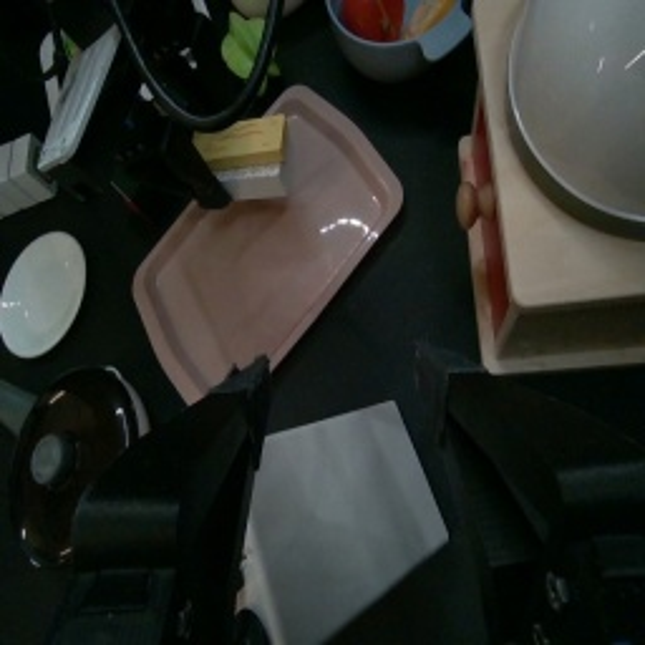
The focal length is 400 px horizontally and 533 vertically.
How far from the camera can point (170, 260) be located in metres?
0.40

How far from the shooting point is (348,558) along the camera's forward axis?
0.18 meters

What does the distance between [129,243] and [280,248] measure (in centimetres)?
17.6

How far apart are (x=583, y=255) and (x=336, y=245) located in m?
0.20

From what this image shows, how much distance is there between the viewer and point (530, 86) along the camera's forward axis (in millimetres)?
194

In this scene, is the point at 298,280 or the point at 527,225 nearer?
the point at 527,225

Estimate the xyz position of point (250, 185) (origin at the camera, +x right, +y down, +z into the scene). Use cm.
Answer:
(-5.9, -8.2, 31.9)

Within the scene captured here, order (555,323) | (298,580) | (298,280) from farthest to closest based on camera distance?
(298,280)
(555,323)
(298,580)

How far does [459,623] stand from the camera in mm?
265

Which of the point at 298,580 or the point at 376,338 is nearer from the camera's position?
the point at 298,580

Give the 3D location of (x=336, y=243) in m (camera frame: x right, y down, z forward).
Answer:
(0.010, -0.052, 0.354)

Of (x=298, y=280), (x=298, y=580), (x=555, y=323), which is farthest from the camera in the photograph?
(x=298, y=280)

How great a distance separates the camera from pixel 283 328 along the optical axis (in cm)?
34.6

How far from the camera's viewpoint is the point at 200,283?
37.9 centimetres

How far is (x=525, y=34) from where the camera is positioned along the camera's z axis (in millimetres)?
193

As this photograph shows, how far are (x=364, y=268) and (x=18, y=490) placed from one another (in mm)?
320

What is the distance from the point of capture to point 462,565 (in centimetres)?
27.3

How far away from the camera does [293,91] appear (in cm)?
39.4

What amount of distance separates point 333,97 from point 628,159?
28.1cm

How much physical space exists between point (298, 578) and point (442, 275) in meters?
0.22

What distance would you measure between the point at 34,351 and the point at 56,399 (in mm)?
99

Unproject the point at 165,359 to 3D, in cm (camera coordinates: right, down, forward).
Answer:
(-14.5, 2.6, 35.8)

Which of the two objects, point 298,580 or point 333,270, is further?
point 333,270
